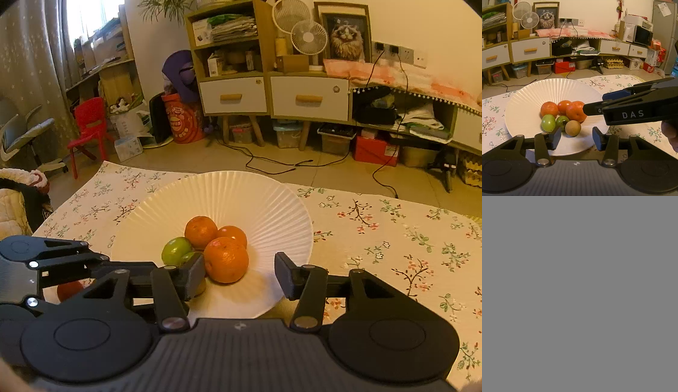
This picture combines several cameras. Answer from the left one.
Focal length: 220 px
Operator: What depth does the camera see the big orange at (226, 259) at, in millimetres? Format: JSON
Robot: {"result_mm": 180}
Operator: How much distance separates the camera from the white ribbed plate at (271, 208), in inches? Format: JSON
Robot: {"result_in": 9.8}
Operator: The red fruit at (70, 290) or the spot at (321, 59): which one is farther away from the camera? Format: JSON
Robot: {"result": "spot at (321, 59)"}
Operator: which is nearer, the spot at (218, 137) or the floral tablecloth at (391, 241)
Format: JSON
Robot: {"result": "floral tablecloth at (391, 241)"}
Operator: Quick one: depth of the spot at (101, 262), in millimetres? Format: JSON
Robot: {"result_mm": 144}
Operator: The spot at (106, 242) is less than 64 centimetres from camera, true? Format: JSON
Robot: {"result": true}
